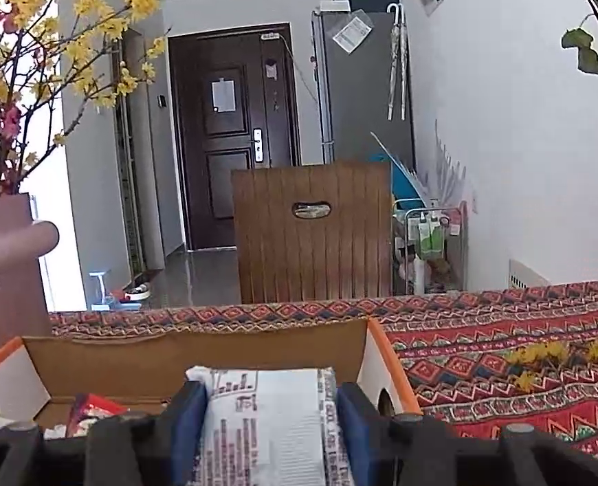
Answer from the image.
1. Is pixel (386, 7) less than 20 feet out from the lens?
Yes
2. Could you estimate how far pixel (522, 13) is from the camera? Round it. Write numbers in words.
Four feet
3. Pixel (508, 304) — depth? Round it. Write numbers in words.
Two feet
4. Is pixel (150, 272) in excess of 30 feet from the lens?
No
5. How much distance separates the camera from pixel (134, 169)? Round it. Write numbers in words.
Twelve feet
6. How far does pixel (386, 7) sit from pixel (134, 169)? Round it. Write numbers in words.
Seven feet
